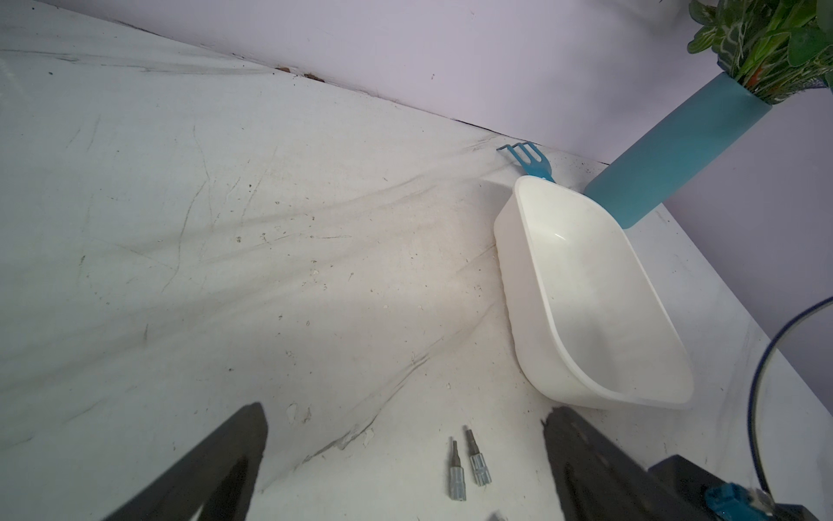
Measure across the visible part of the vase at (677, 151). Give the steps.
Actual size: about 8.6 cm
Edges: (656, 125), (696, 173)
Apparent size = sqrt((696 - 656)^2 + (173 - 125)^2) = 62 px
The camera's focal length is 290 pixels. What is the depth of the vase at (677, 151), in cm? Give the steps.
Depth = focal length * actual size / apparent size = 290 * 8.6 / 62 = 40.2 cm
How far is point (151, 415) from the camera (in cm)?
17.5
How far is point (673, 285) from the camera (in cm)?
47.8
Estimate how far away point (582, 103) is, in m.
0.528
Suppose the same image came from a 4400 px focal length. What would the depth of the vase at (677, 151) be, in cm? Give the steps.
Depth = focal length * actual size / apparent size = 4400 * 8.6 / 62 = 610.3 cm
